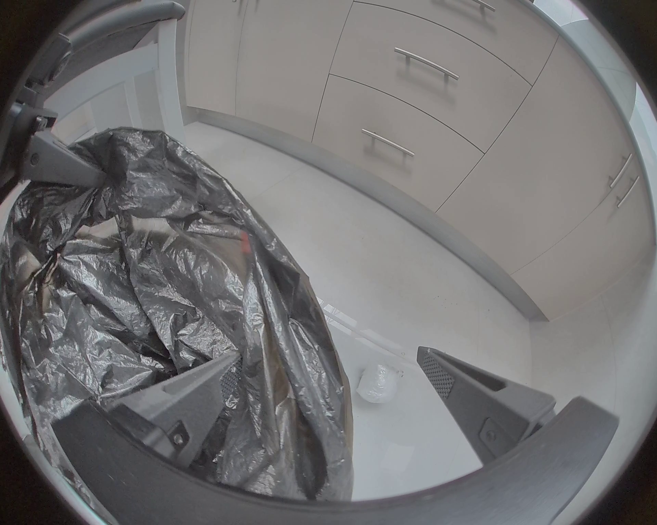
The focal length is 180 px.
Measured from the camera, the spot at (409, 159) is 416 millimetres away.
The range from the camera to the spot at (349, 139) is 453 millimetres.
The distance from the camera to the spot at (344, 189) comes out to 602 millimetres.
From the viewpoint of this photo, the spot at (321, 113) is 428 millimetres away.
